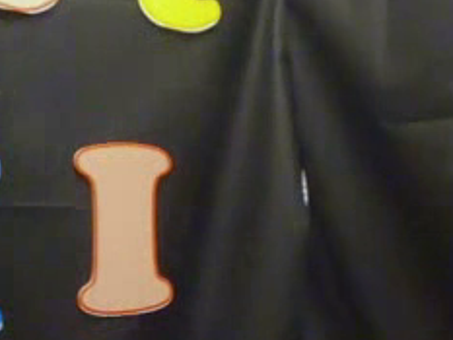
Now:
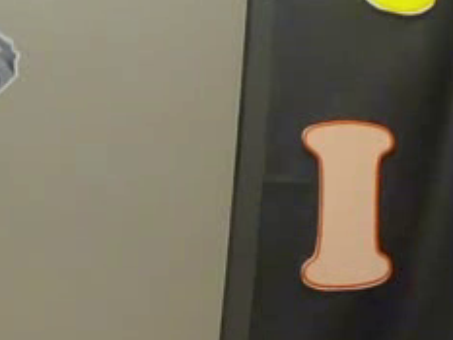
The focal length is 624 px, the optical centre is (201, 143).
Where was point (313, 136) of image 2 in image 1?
[86, 159]
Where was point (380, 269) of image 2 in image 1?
[160, 293]
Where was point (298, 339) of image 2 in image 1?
out of view
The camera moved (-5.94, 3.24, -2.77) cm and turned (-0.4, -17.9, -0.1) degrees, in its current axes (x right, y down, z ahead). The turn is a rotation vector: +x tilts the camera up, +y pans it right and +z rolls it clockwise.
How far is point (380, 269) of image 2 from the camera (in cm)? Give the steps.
In image 1: (160, 293)
Lens distortion: too large to triangulate
Estimated depth ≈ 95.3 cm
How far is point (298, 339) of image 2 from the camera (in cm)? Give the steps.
In image 1: out of view, so can't triangulate
Estimated depth ≈ 91.8 cm
